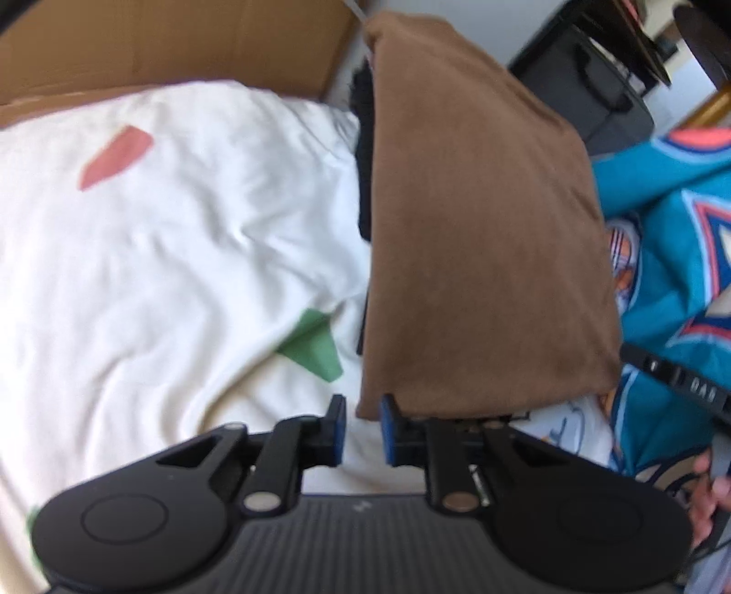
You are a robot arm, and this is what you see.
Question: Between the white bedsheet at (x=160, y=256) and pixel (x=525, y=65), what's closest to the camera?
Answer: white bedsheet at (x=160, y=256)

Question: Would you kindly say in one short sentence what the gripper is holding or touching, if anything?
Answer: The gripper's fingers are at the lower corner of the brown cloth, but it isn't clear whether they are gripping it.

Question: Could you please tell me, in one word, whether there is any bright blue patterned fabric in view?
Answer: Yes

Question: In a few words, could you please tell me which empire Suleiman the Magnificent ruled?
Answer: The Ottoman Empire

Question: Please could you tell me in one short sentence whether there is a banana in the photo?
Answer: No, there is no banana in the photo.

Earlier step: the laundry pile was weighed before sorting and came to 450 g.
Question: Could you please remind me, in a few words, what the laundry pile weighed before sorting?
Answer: 450 g

